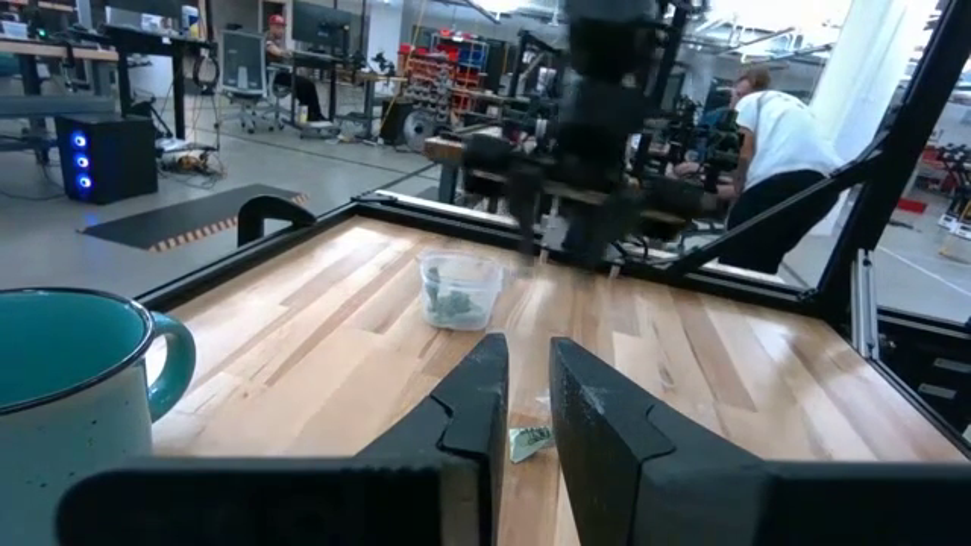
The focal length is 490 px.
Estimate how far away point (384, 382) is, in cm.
40.2
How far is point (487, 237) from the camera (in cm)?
77.4
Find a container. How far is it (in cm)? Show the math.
Location: (457, 293)
Edges: (422, 290), (499, 290)
Size in the image = 499 − 422 = 77 px
Physical size ≈ 7.8 cm
Distance = focal length × physical size / size in the image = 490 × 7.8 / 77 = 49.6 cm
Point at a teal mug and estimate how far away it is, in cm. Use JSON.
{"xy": [82, 407], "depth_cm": 21.1}
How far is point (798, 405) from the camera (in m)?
0.474
